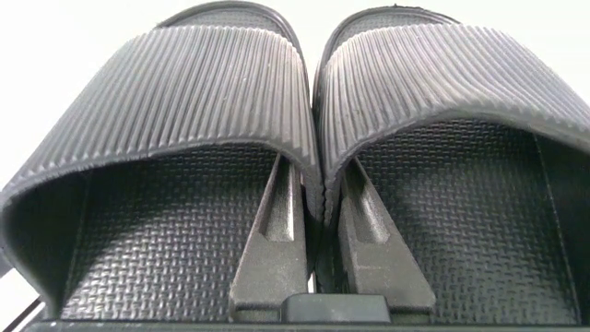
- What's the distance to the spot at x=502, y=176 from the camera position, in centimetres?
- 11.6cm
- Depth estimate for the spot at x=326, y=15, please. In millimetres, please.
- 345mm
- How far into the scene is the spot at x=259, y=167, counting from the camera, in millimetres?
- 112mm
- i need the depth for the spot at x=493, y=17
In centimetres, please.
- 34.2cm
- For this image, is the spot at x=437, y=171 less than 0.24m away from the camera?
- yep
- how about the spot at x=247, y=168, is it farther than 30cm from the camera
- nope
